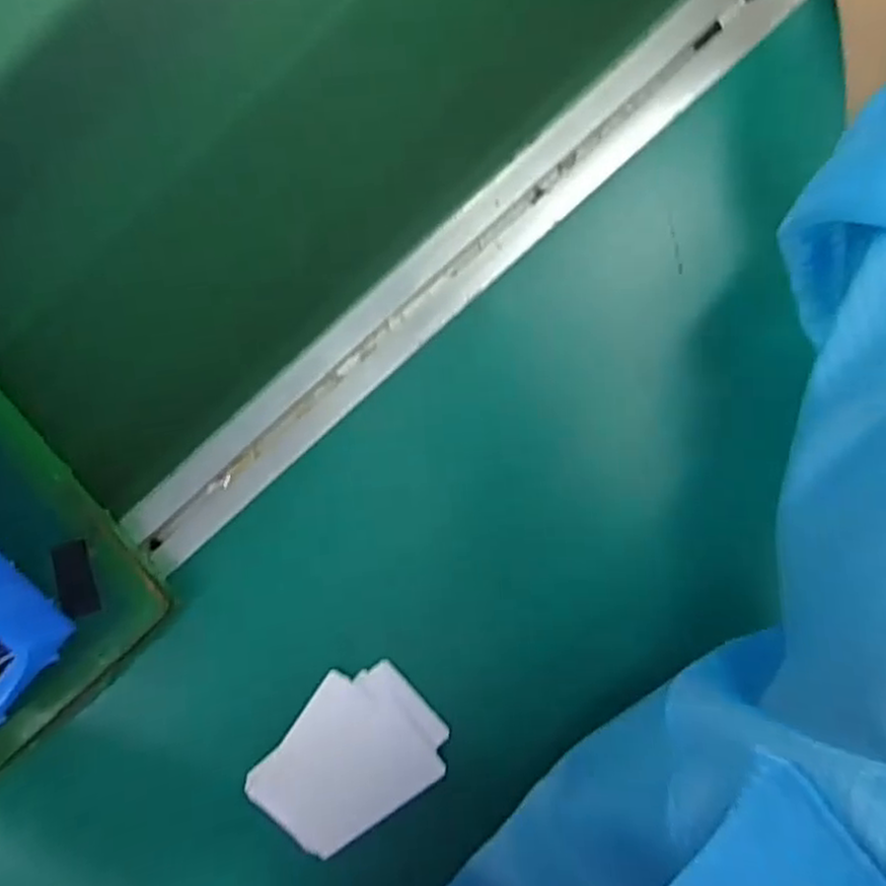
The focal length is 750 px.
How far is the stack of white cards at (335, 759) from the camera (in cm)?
40.4
